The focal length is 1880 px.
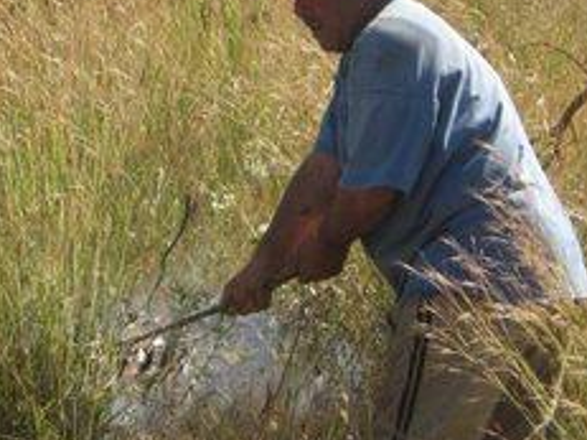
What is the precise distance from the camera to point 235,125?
247 inches

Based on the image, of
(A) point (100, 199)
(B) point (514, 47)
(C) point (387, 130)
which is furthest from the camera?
(B) point (514, 47)

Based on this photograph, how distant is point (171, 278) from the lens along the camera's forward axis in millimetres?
5289

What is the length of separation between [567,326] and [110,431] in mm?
1172

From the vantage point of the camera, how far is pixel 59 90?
562 centimetres

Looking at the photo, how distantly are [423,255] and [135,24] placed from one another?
257 cm

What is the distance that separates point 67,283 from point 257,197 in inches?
55.2

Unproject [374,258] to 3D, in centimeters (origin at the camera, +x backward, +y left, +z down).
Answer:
(-442, -19, 9)

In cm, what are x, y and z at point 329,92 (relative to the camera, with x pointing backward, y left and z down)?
(-624, -12, -42)

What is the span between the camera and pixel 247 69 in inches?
276

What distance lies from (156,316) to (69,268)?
56 cm

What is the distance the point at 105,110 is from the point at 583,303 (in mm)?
1541

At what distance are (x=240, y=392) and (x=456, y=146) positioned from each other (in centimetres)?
116

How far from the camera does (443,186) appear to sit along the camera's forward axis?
4260 millimetres

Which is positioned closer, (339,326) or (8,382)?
(8,382)

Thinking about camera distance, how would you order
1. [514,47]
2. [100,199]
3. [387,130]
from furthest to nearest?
[514,47], [100,199], [387,130]

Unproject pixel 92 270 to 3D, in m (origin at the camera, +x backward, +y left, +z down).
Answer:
(-4.66, 0.50, 0.13)

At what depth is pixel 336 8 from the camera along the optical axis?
4.37 meters

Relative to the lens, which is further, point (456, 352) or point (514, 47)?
point (514, 47)

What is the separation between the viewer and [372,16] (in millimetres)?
4377

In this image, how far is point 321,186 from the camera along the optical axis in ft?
14.5

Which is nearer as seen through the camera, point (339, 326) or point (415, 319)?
point (415, 319)

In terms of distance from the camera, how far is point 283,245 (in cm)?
444
